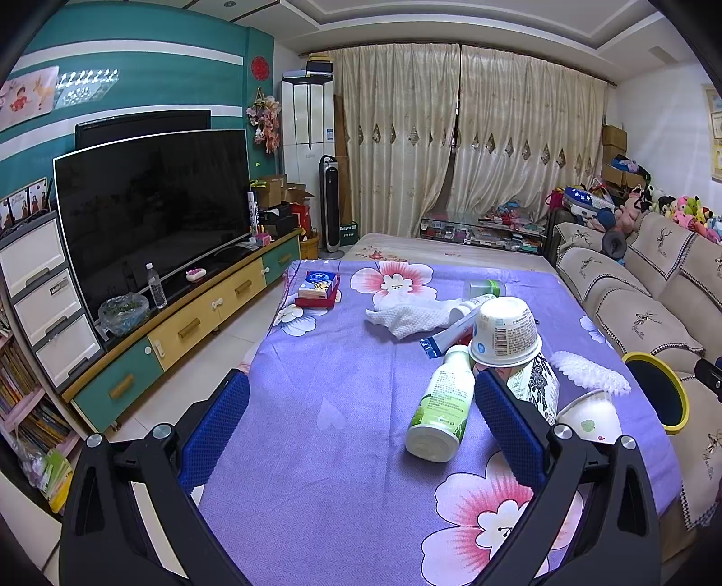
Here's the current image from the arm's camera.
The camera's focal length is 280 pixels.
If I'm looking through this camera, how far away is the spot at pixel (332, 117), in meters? 2.28
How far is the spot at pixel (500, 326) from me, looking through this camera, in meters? 0.27
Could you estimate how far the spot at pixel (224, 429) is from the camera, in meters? 0.08
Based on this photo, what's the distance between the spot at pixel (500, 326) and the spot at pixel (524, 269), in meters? 2.08
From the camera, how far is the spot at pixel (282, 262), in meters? 2.10
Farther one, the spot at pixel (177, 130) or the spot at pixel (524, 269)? spot at pixel (524, 269)
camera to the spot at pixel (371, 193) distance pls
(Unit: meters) 2.87
